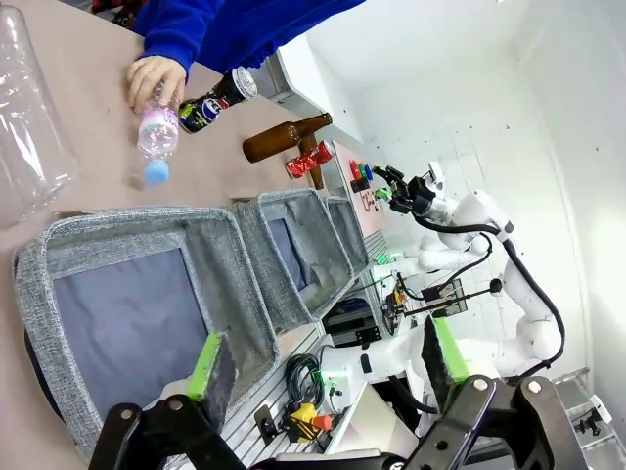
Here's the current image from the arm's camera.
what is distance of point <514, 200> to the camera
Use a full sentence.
From the look of it, point <514, 200> is 3.07 m from the camera.
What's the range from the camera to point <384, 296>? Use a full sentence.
Point <384, 296> appears at a camera distance of 2.09 m.
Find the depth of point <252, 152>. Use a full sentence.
From the lens, point <252, 152> is about 0.71 m away.
